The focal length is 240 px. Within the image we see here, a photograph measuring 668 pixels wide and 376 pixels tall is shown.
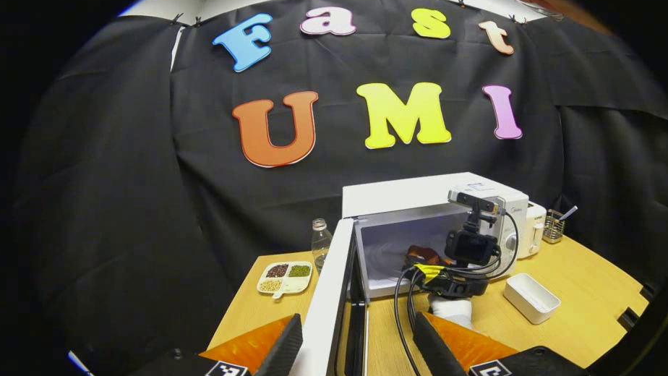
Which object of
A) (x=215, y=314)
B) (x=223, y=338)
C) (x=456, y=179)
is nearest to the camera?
(x=223, y=338)

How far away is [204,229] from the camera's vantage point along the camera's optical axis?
74.5cm

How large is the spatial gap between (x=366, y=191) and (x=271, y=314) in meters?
0.40

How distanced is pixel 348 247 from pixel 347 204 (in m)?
0.18

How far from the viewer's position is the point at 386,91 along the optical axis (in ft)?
2.53

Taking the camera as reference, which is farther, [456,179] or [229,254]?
[229,254]

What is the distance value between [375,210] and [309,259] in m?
0.38

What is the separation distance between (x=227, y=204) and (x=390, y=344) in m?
0.70

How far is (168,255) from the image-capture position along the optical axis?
1.947 ft

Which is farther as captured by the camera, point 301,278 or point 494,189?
point 301,278

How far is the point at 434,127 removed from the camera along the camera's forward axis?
2.578 feet

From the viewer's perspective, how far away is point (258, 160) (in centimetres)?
75.9

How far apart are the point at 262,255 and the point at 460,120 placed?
0.96 m

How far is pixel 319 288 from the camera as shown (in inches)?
8.17

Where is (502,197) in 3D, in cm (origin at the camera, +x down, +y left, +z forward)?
(0.9, -32.9, 36.7)

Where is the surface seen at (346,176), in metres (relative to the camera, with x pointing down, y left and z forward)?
(-0.047, -0.043, 0.795)

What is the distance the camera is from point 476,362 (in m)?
0.06

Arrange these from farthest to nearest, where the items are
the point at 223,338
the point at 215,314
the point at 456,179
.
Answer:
the point at 215,314, the point at 456,179, the point at 223,338

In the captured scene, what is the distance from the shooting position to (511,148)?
762mm

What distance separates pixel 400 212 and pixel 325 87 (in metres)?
0.61

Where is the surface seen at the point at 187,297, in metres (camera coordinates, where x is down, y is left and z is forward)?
(0.403, 0.537, 0.609)

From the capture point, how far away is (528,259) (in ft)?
1.46

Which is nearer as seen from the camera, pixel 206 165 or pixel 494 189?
pixel 494 189
